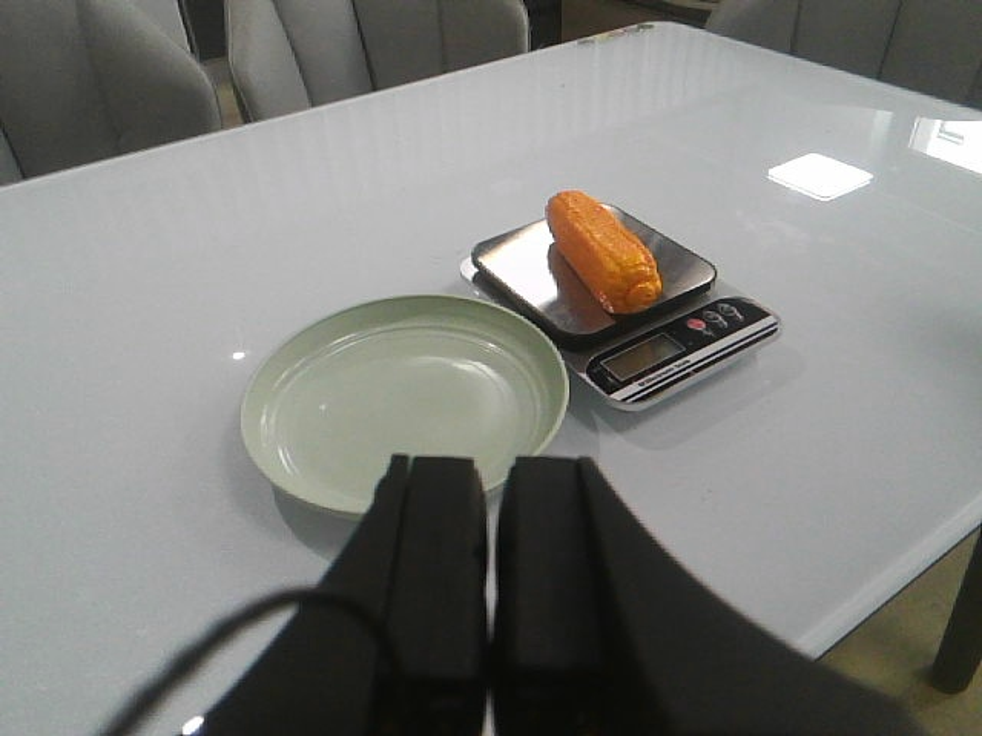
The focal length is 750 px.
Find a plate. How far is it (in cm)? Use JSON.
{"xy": [454, 376], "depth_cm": 49.8}
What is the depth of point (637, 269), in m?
0.470
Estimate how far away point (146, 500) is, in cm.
43.4
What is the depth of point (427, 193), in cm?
72.6
